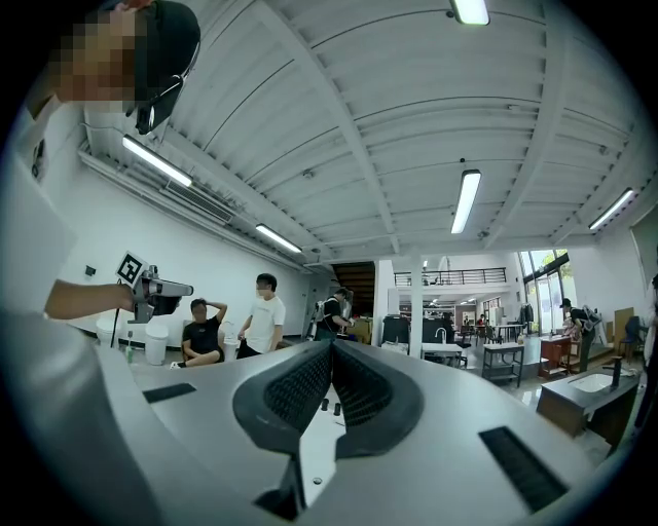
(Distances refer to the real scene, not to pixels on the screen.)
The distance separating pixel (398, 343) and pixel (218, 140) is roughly 13.3 feet.
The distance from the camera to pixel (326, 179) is 6.0 feet.
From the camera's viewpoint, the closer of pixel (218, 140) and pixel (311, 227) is pixel (218, 140).
